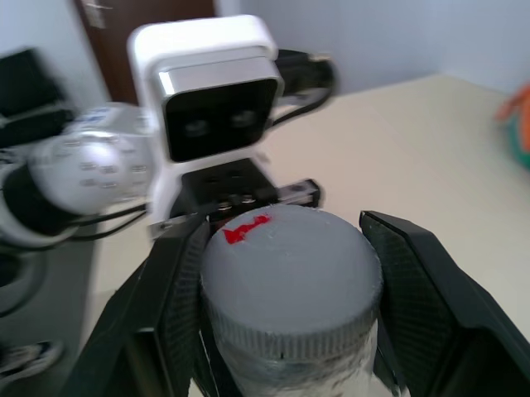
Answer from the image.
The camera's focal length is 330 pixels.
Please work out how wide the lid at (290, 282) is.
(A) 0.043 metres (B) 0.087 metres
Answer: (A) 0.043 metres
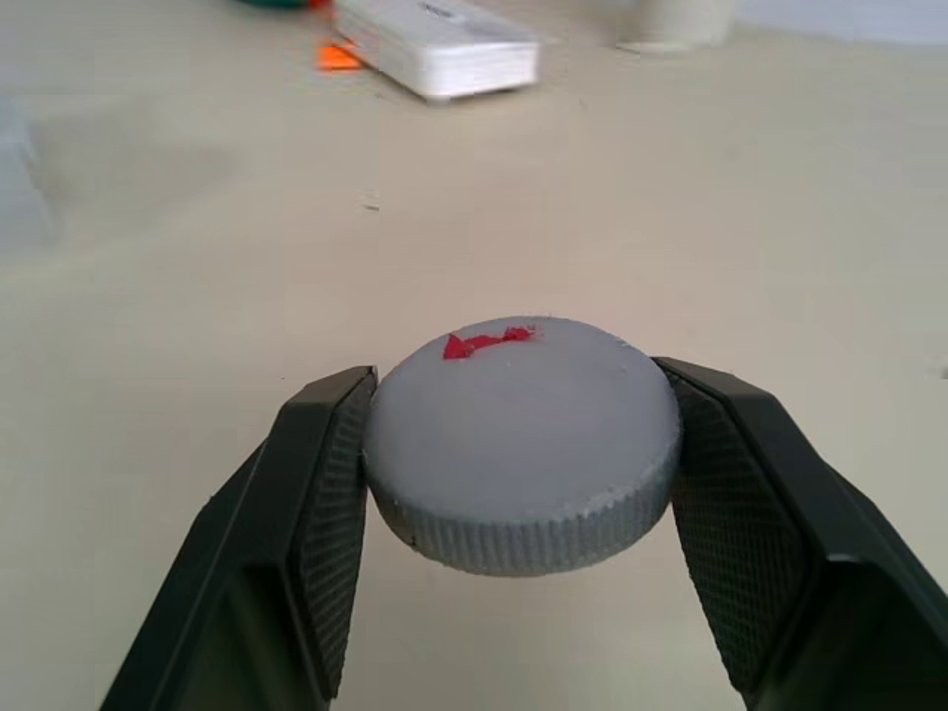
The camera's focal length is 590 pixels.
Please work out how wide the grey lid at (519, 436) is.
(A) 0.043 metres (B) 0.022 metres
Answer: (A) 0.043 metres
